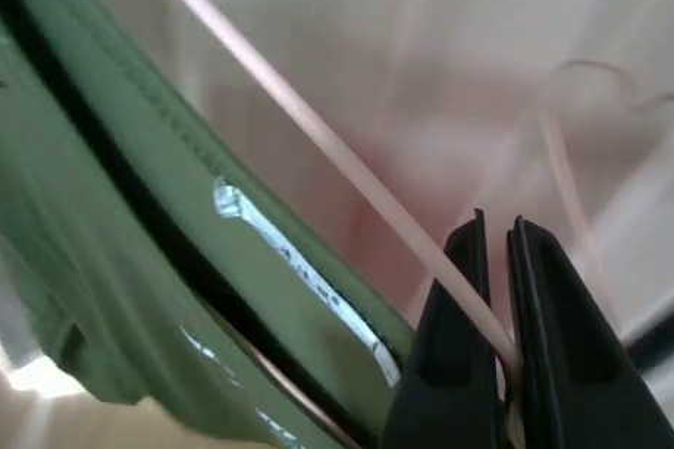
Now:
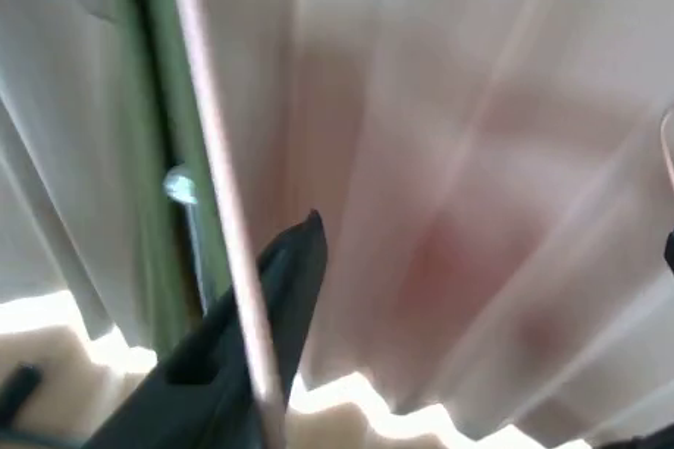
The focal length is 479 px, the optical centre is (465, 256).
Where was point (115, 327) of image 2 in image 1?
[43, 353]
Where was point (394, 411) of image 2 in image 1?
hidden
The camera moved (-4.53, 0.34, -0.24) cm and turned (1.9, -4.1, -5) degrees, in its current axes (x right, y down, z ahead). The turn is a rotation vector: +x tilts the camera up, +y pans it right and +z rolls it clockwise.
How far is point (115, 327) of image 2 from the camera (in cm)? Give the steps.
Match in image 1: (43, 353)
Lens distortion: too large to triangulate
Depth ≈ 88.1 cm
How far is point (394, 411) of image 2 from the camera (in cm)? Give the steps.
Match in image 1: hidden, so can't triangulate
Depth ≈ 102.7 cm
